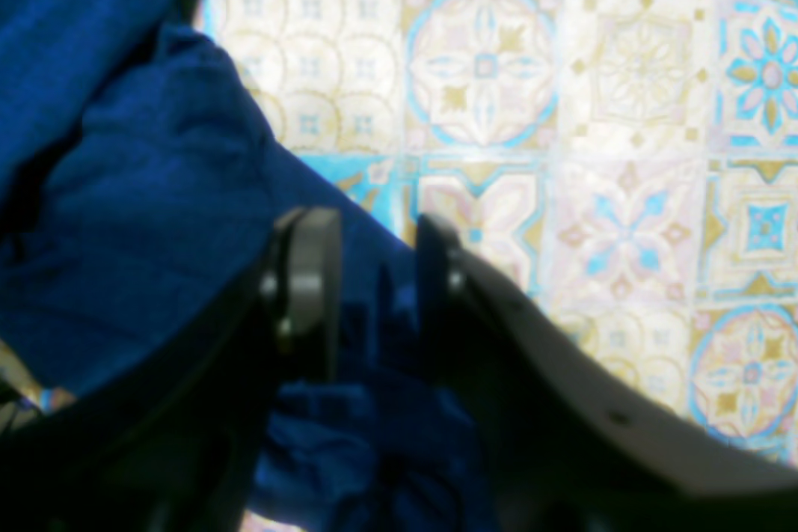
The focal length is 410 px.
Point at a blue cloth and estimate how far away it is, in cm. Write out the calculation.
Location: (98, 179)
Opposite edges: (57, 385), (300, 161)
Span in the image = √((300 − 57)² + (385 − 161)²) = 330 px
Physical span ≈ 14.8 cm
Depth = focal length × physical span ÷ span in the image = 410 × 14.8 ÷ 330 = 18.4 cm
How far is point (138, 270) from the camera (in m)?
0.180
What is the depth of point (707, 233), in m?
0.243
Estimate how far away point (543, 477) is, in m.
0.062
